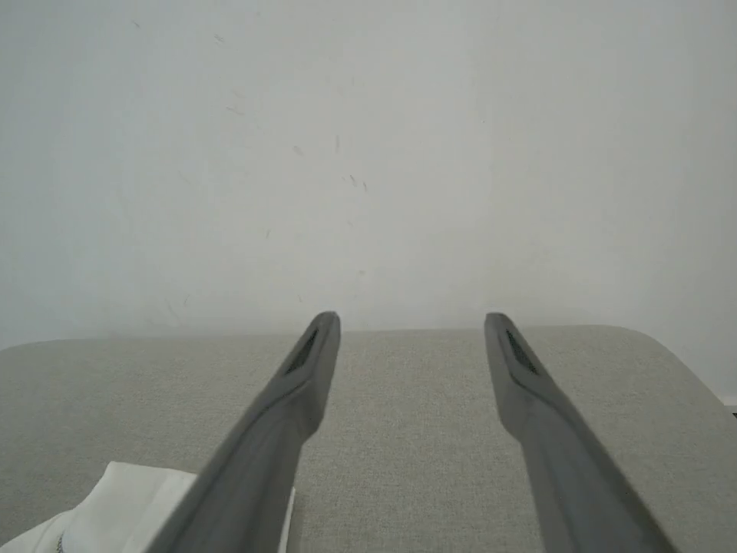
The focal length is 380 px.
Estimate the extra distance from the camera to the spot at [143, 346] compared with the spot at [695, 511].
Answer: 33.5 centimetres farther.
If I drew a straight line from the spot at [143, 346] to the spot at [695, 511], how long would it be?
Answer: They're about 67.4 centimetres apart.
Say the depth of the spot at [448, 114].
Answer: 55.2 centimetres from the camera.
